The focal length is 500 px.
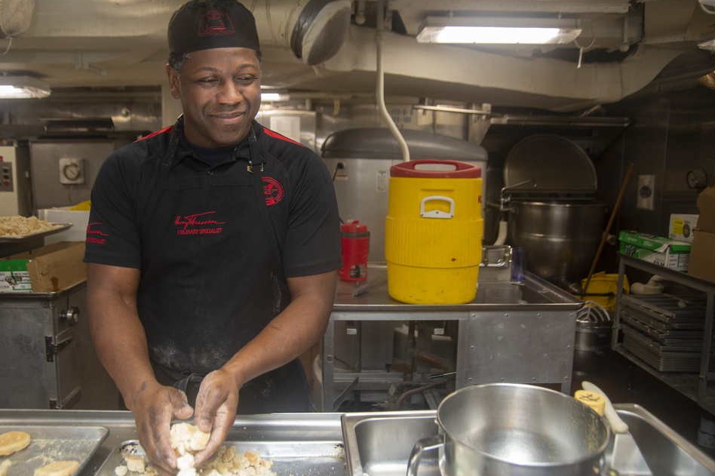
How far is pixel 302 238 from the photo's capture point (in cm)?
135

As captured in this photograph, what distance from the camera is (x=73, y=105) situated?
5691 millimetres

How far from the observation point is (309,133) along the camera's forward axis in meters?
5.11

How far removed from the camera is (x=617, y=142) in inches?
191

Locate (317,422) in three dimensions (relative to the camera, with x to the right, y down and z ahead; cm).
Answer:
(-9, 41, 112)

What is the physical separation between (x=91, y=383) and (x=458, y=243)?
208 cm

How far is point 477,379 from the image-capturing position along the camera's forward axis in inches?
91.7

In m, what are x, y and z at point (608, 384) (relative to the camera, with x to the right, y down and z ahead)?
(1.97, 1.15, 3.93)

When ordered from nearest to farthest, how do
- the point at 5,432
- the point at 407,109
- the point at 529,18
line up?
1. the point at 5,432
2. the point at 529,18
3. the point at 407,109

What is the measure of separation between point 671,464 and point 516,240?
3674 millimetres

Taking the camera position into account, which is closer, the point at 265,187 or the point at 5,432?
the point at 5,432

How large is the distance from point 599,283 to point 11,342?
4311mm

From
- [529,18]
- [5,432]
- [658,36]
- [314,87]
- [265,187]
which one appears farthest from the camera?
[314,87]

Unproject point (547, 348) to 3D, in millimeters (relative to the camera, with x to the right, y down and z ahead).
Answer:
(885, 518, 2338)

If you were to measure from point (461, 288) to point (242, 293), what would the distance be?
1206 mm

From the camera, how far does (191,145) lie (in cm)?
140

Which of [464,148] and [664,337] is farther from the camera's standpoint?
[464,148]

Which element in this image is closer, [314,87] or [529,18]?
[529,18]

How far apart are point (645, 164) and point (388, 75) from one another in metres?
2.52

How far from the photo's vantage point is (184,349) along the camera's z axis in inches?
55.0

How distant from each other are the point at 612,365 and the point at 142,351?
418cm

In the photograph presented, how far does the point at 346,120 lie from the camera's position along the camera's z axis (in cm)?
524

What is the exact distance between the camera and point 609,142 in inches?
195
